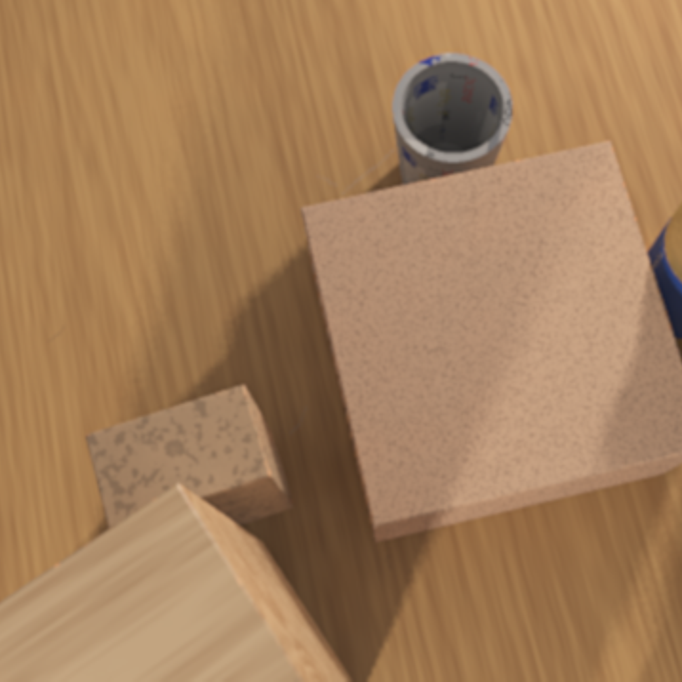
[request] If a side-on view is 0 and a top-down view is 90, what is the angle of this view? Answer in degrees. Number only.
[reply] 74
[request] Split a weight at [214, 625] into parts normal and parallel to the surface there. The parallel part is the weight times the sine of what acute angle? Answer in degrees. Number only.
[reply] 0
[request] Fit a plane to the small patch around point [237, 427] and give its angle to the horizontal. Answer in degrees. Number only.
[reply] 0
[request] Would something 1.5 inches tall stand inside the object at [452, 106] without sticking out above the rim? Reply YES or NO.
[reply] YES
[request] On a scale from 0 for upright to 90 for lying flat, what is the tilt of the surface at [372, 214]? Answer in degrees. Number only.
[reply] 90
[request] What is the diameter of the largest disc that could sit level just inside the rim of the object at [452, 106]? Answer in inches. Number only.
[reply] 1.8
